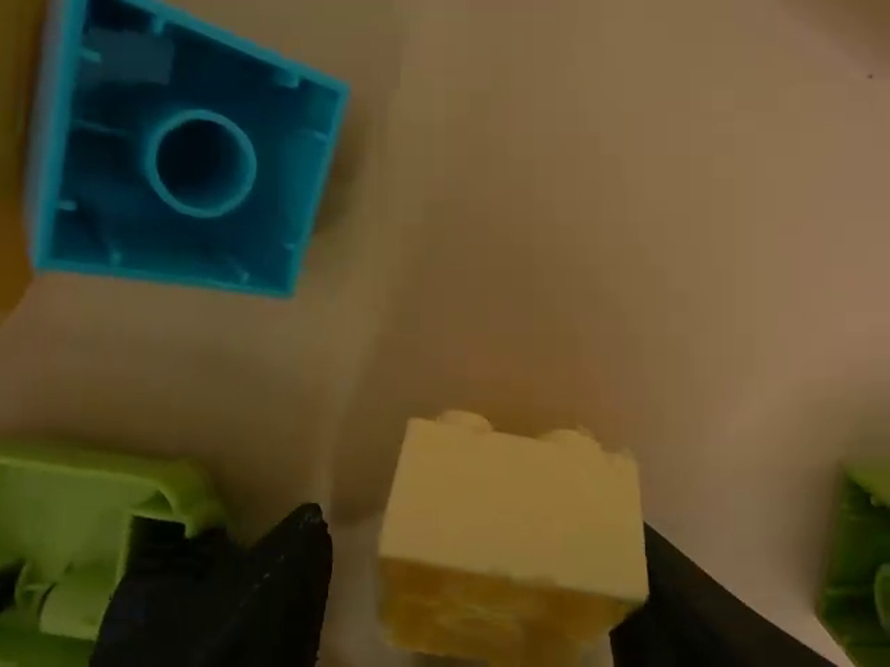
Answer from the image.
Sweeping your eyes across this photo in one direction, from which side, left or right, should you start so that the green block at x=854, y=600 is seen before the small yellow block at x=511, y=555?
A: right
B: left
A
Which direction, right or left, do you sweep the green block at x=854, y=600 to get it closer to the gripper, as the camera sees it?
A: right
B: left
B
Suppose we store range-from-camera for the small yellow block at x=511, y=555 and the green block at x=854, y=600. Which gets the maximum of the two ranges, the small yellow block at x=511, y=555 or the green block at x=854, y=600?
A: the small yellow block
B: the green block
B
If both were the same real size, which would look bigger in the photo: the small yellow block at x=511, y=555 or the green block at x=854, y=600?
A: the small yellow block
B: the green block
A
